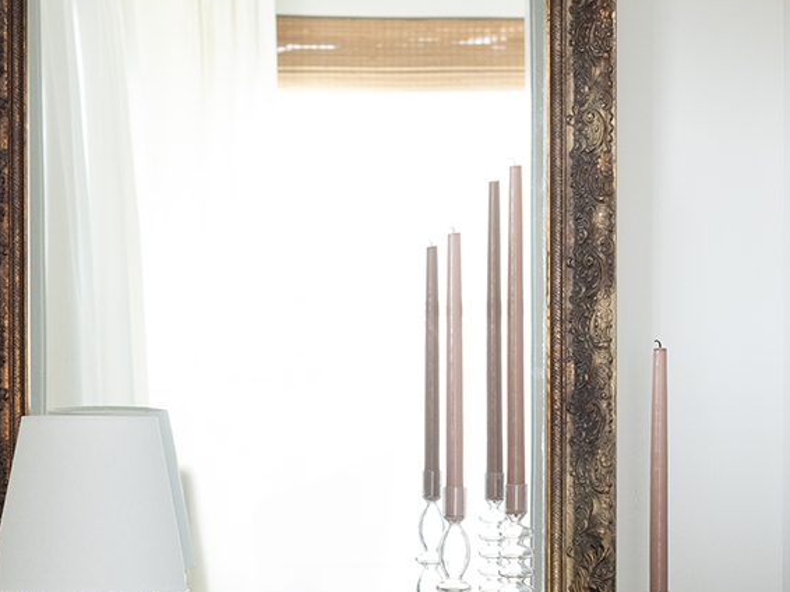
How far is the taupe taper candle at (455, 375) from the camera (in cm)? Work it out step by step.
Edges: (455, 231), (453, 520)
Actual span ≈ 36.4 cm
Span in the image = √((455 − 453)² + (520 − 231)²) = 289 px
Focal length ≈ 1510 px
Distance from the camera = focal length × actual span ÷ span in the image = 1510 × 36.4 ÷ 289 = 190.2 cm
